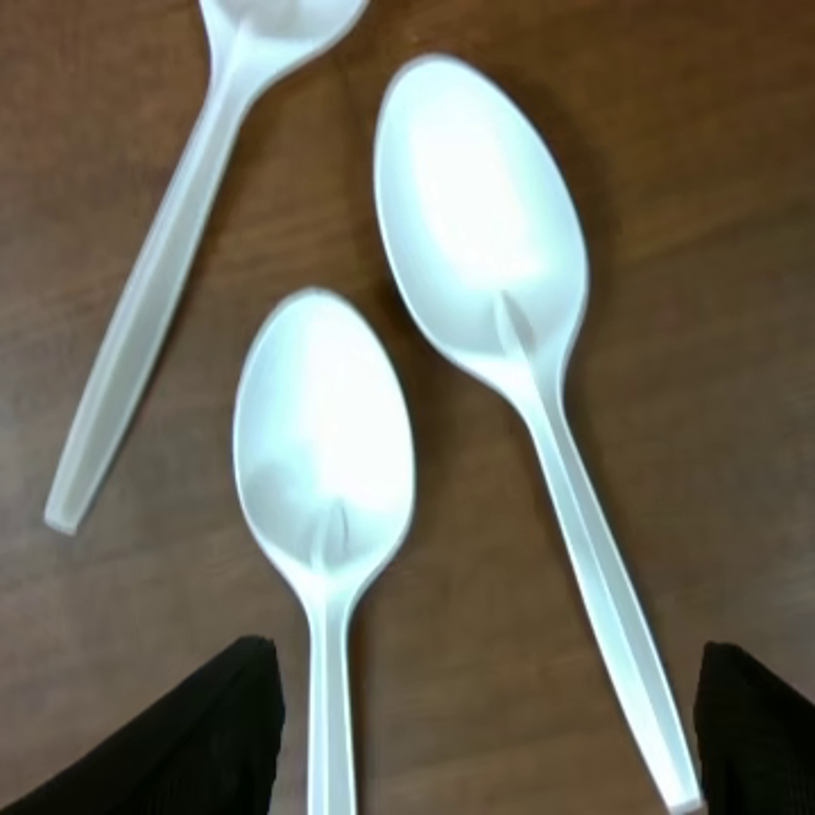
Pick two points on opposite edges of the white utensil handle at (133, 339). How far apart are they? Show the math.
True size ~ 10.4 cm
Opposite edges: (58, 527), (236, 82)
Size in pixels = sqrt((236 - 58)**2 + (527 - 82)**2) = 479 px
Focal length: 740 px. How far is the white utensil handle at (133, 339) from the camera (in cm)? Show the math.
Depth = focal length * true size / size in pixels = 740 * 10.4 / 479 = 16.1 cm
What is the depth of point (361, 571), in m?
0.15
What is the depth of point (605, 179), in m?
0.15
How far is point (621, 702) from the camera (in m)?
0.17
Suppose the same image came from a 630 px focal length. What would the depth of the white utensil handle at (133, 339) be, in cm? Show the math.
Depth = focal length * true size / size in pixels = 630 * 10.4 / 479 = 13.7 cm
